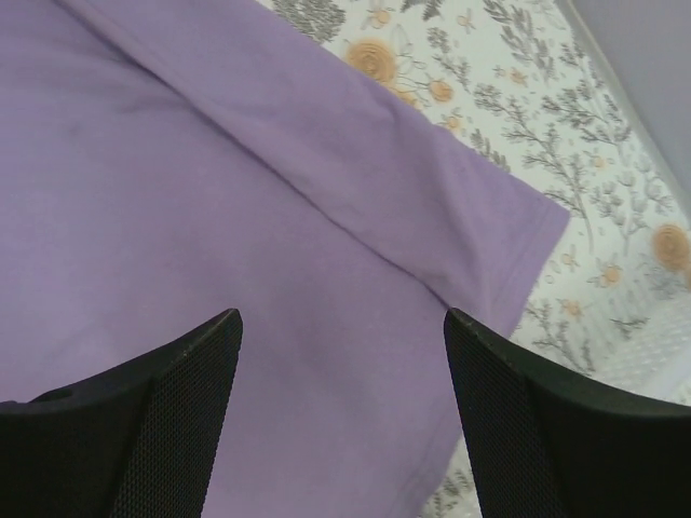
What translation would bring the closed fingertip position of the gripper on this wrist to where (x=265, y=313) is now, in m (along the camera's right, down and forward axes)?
(-0.052, 0.014, 0.131)

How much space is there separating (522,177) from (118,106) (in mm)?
295

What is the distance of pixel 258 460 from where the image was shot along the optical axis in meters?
0.268

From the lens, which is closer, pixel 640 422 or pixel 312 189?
pixel 640 422

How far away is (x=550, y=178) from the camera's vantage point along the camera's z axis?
1.106 feet

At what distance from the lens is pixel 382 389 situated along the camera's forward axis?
289 millimetres

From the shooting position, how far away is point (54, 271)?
258 mm

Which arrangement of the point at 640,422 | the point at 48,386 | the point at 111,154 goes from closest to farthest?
the point at 640,422, the point at 48,386, the point at 111,154

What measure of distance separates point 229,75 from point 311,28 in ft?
0.239

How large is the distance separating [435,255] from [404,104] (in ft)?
0.363

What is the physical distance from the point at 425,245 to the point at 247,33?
0.196 meters

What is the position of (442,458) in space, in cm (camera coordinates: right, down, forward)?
(6.6, 13.4, 29.1)

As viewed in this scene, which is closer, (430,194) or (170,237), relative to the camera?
(170,237)

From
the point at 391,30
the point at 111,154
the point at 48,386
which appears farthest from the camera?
the point at 391,30

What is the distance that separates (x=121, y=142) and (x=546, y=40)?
1.122 feet

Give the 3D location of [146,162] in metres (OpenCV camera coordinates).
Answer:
(-0.130, -0.066, 0.275)

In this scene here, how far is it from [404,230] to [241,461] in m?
0.186

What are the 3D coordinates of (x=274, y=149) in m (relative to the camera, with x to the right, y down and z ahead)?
(-0.049, -0.078, 0.291)

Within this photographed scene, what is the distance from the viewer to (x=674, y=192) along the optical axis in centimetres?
36.1

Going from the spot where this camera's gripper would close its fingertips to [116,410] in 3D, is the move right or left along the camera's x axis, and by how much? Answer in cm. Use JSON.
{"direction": "left", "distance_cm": 3.7}

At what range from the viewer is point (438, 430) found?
0.962 ft

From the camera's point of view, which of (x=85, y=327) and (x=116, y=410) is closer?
(x=116, y=410)

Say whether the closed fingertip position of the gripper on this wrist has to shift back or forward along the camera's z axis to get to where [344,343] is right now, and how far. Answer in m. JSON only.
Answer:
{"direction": "forward", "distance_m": 0.138}

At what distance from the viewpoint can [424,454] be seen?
289 mm

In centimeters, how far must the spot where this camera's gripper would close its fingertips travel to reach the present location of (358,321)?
14.4

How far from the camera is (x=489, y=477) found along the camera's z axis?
0.104 meters

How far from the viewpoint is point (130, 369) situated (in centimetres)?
9.1
